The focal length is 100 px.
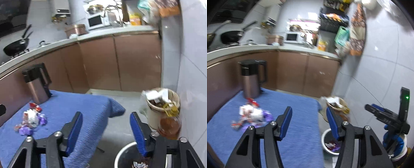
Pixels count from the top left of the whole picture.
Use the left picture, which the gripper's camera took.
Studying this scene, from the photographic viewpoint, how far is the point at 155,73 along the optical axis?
931 mm

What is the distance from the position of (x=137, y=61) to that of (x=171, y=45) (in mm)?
408

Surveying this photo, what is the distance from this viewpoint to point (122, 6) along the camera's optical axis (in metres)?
1.11

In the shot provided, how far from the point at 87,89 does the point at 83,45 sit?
569mm

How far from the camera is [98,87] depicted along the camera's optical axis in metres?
1.34

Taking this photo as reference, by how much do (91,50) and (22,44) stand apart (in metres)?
0.75

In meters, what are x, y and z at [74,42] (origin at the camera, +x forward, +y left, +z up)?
(1.075, 0.335, 0.472)

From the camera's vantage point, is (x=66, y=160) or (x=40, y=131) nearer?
(x=66, y=160)

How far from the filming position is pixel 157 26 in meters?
0.68

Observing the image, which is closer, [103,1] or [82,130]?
[82,130]

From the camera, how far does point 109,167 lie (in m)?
0.54

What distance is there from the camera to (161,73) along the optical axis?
903mm

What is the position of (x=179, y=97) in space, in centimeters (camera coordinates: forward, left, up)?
(61.3, -57.3, -9.5)

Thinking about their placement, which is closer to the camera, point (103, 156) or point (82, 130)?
point (82, 130)

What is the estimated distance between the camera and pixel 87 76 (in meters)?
1.31

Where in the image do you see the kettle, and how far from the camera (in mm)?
(37, 84), 539 mm

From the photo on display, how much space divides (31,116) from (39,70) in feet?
0.96

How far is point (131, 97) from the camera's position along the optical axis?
1200mm
